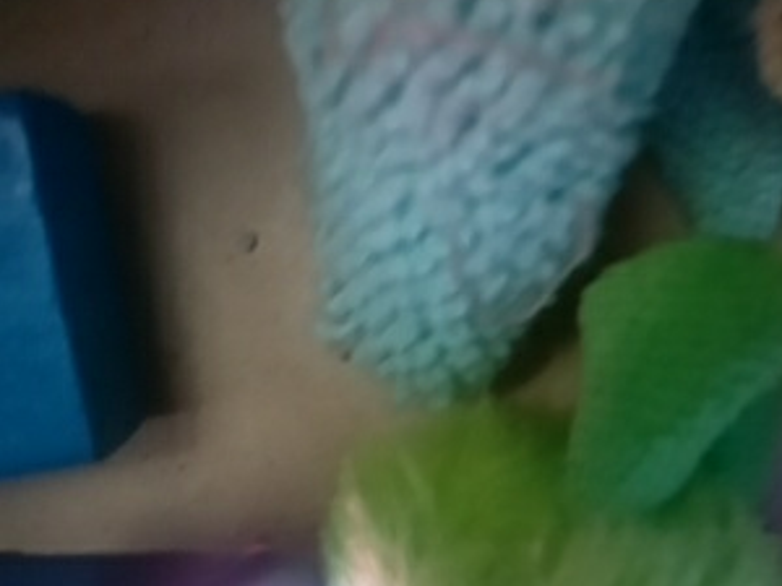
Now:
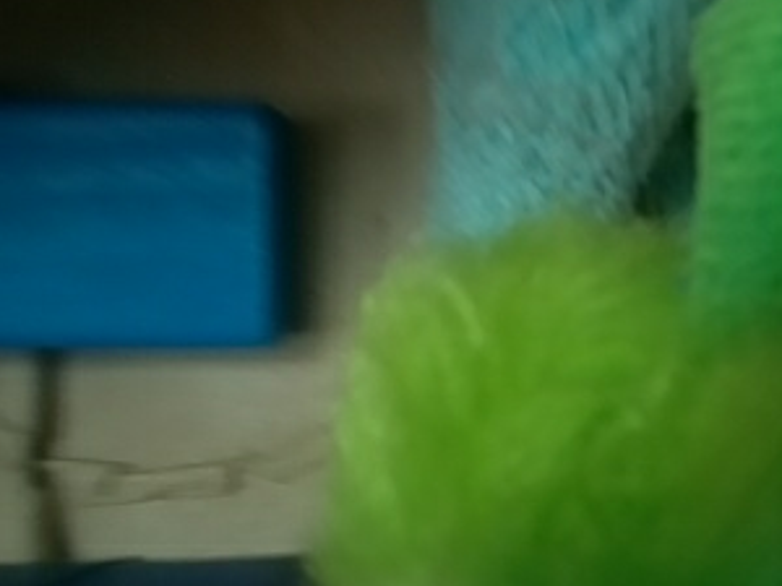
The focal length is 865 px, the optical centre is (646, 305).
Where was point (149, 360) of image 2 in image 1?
out of view
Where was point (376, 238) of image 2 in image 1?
[244, 262]
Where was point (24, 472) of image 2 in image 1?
out of view
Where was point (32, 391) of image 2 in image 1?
out of view
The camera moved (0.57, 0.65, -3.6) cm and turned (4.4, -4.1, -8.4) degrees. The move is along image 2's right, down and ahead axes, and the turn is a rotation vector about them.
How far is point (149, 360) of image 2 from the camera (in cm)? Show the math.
Match in image 1: out of view, so can't triangulate
Depth by eye ≈ 11.9 cm
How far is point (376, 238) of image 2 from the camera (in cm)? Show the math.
Match in image 1: (244, 262)
Lens distortion: small
Corrected for the turn = (244, 262) rotated by (-4.4, 4.1, 8.4) degrees = (323, 277)
Shift in x = 323 - 376 = -53 px
Pixels from centre = 323 - 646 = -323 px
Depth = (focal length × move right - pixels from centre × move ahead) / shift = (865 × 0.57 - (-323) × (-3.6)) / (-53) = (493.05 - 1162.8) / (-53) = -669.75 / (-53) = 12.6 cm
